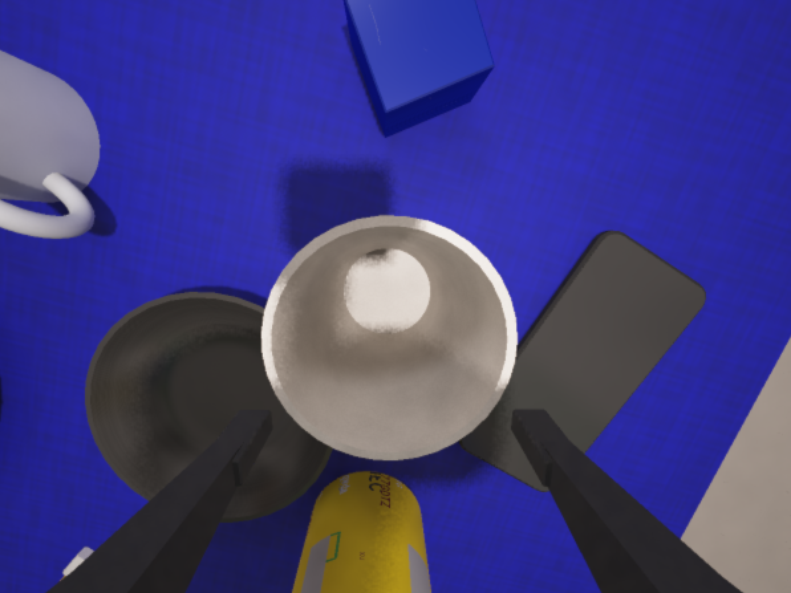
Please find the distance between the block located at [418, 56] and the gripper's fingertips. (Unit: m) Round it. Just the number.
=> 0.15
does the cup located at [389, 337] fall within 0.06 m of gripper tips
Yes or no?
=> no
left or right for the surface at [238, 187]
=> left
what in-plane offset gets the end effector aligned with the surface at [592, 96] in the wrist cam view
(Unit: m) Round it.
=> right by 0.11, up by 0.12
Q: lateral offset of the mug located at [23, 143] from the end effector's fingertips. (Unit: m) Round it.
=> left by 0.16
